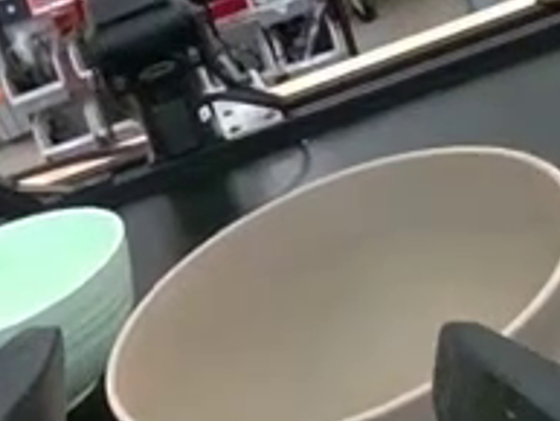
Prompt: Which lies at the greater depth: point 85,164 or point 15,396?
Response: point 85,164

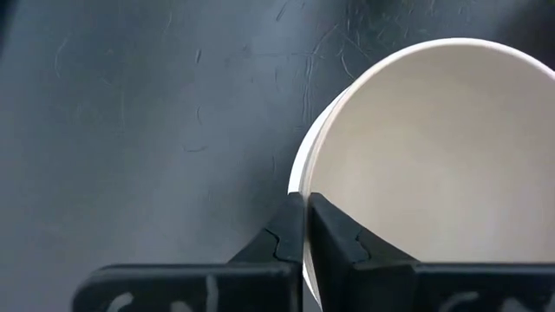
Prompt: Which lies at the greater depth: point 146,38 or point 355,134?
Response: point 146,38

